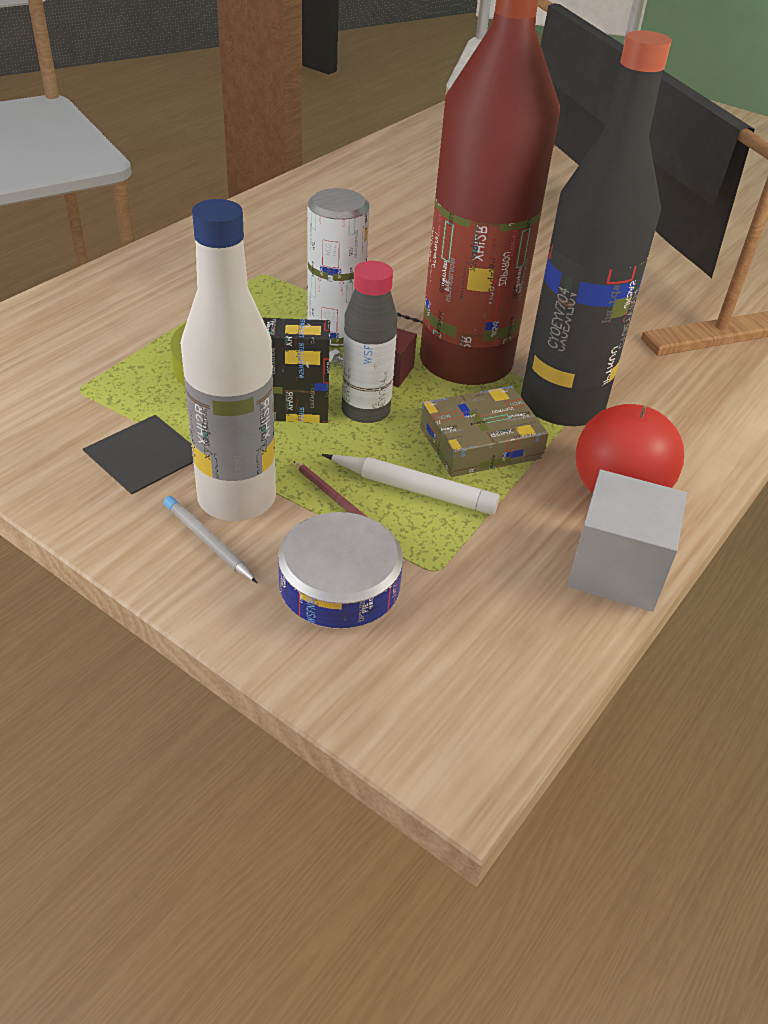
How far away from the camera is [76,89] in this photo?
10.661 ft

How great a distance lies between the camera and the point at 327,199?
2.609ft

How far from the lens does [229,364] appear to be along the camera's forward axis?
0.603 metres

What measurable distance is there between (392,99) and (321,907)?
2.918 metres

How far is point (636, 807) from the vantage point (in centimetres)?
137.0

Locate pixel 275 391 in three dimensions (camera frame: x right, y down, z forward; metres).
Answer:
(-0.089, -0.099, 0.765)

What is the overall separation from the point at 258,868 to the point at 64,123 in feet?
4.931

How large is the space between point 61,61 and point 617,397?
10.698 feet

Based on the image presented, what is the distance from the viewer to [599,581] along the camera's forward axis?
2.151ft

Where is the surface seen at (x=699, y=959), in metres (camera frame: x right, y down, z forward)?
(0.411, 0.583, 1.216)

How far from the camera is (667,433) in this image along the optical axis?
692mm

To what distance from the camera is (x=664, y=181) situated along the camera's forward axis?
0.974 m

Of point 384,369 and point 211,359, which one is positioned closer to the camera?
point 211,359

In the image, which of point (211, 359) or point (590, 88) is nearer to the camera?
point (211, 359)

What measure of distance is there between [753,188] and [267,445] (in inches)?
33.14

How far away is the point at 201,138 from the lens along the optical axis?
301.0 centimetres
